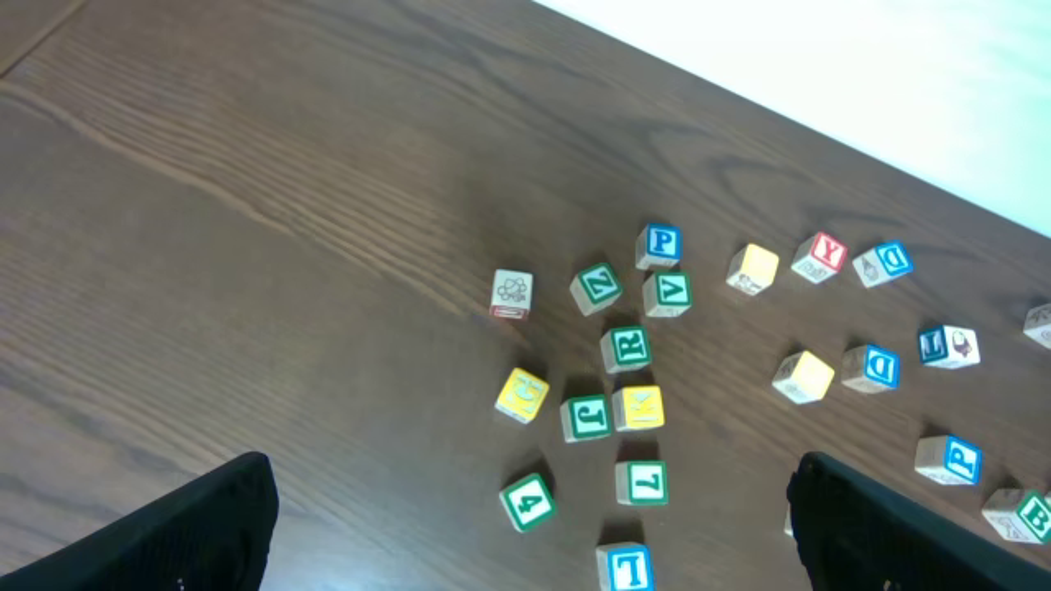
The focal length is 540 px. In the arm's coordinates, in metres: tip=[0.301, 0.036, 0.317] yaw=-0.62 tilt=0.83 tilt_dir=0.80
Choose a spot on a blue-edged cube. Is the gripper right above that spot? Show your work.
Blue-edged cube: pixel (626, 567)
Spot straight below the gripper: (457, 495)
Gap right in the image ≈ 0.118 m
Gap up in the image ≈ -0.046 m
Image right, in the arm's axes = (cos(yaw), sin(yaw)) = (cos(-0.62), sin(-0.62)) = (0.814, -0.581)
Image up, in the arm's axes = (-sin(yaw), cos(yaw)) = (0.581, 0.814)
Move = gap right × image right + gap up × image up = 0.118 × (0.814, -0.581) + (-0.046) × (0.581, 0.814) = (0.069, -0.106) m
Goal = tip + move = (0.301, 0.036) + (0.069, -0.106) = (0.370, -0.070) m
Distance to move = √(0.069² + (-0.106)²) = 0.126 m
Lined up (within 0.02 m)? 0.126 ≥ 0.02, so no
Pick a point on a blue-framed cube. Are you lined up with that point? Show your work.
Blue-framed cube: pixel (659, 243)
Spot straight below the gripper: (457, 495)
Gap right in the image ≈ 0.159 m
Gap up in the image ≈ 0.202 m
Image right, in the arm's axes = (cos(yaw), sin(yaw)) = (cos(-0.62), sin(-0.62)) = (0.814, -0.581)
Image up, in the arm's axes = (-sin(yaw), cos(yaw)) = (0.581, 0.814)
Move = gap right × image right + gap up × image up = 0.159 × (0.814, -0.581) + 0.202 × (0.581, 0.814) = (0.247, 0.072) m
Goal = tip + move = (0.301, 0.036) + (0.247, 0.072) = (0.548, 0.108) m
Distance to move = √(0.247² + 0.072²) = 0.257 m
Lined up (within 0.02 m)? 0.257 ≥ 0.02, so no
